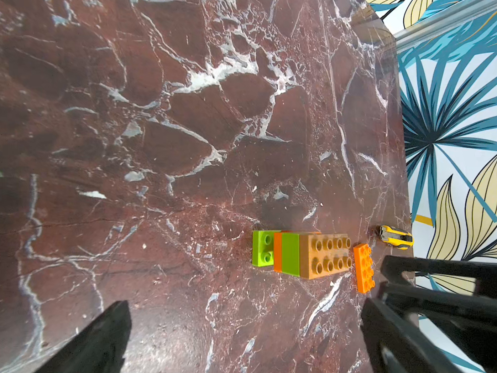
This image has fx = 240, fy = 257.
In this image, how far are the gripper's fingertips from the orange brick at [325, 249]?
From the end effector fingertips to the orange brick at [325, 249] it is 12.6 centimeters.
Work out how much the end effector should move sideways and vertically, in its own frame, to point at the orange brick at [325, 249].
The in-plane displacement from the gripper axis to the orange brick at [325, 249] amounts to 6.8 centimeters right and 5.6 centimeters down.
